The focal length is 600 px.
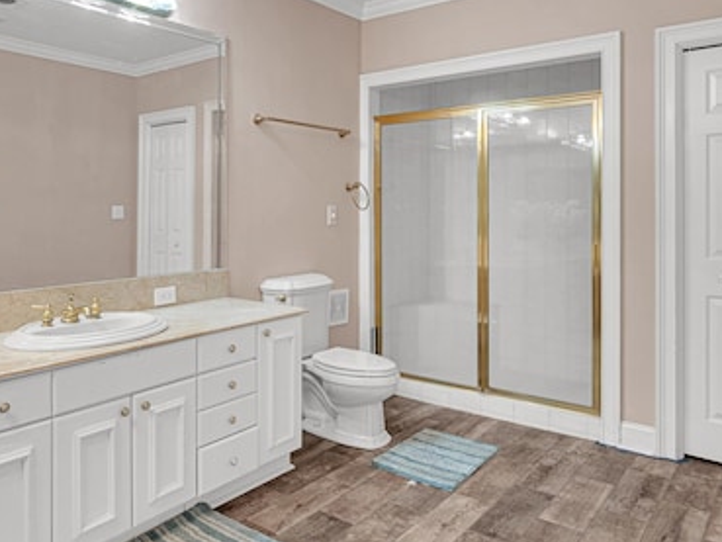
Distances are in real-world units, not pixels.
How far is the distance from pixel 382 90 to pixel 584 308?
189 centimetres

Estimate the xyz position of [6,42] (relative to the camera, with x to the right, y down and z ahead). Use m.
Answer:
(-1.37, -0.89, 2.12)

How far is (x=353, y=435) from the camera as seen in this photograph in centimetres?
335

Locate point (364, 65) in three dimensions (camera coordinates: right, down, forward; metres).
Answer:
(0.02, -1.41, 4.01)

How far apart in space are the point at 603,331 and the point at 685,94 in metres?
1.26

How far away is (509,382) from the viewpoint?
12.8ft

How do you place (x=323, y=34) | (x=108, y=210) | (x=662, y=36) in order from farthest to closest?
1. (x=323, y=34)
2. (x=662, y=36)
3. (x=108, y=210)

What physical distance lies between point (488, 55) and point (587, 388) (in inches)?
78.1

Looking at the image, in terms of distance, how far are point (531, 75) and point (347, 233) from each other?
1.51m

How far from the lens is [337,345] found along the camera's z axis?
3954 millimetres

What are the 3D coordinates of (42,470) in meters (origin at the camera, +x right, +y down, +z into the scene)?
(-1.00, 0.62, 1.84)

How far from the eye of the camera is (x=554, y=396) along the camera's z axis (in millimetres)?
3727

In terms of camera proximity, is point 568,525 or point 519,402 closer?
point 568,525

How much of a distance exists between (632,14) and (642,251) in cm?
121

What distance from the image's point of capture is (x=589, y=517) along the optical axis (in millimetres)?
2692

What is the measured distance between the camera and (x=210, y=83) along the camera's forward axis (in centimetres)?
292

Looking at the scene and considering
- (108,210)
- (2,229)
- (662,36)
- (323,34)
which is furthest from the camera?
(323,34)

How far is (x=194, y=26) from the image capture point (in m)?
2.83

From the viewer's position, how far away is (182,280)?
291cm

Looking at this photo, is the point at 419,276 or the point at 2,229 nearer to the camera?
the point at 2,229

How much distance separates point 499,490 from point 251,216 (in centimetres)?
179

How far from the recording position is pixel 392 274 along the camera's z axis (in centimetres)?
422

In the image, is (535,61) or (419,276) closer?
(535,61)
